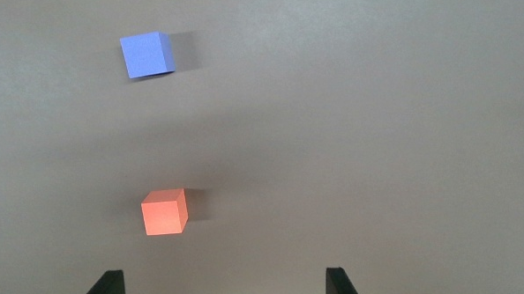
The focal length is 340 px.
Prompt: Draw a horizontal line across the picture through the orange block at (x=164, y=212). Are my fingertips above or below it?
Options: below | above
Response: below

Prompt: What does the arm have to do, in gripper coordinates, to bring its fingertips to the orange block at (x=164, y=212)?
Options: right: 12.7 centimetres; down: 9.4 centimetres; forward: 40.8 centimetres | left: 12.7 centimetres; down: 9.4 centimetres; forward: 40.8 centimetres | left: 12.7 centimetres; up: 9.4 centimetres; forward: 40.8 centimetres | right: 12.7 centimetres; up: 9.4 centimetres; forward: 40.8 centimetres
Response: left: 12.7 centimetres; down: 9.4 centimetres; forward: 40.8 centimetres

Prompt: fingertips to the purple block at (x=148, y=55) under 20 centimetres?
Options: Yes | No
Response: No

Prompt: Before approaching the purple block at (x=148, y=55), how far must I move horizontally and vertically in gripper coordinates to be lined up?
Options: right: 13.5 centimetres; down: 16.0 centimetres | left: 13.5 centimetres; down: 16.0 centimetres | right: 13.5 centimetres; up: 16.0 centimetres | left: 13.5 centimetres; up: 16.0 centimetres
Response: left: 13.5 centimetres; up: 16.0 centimetres

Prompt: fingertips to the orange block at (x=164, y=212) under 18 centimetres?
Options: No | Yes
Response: No

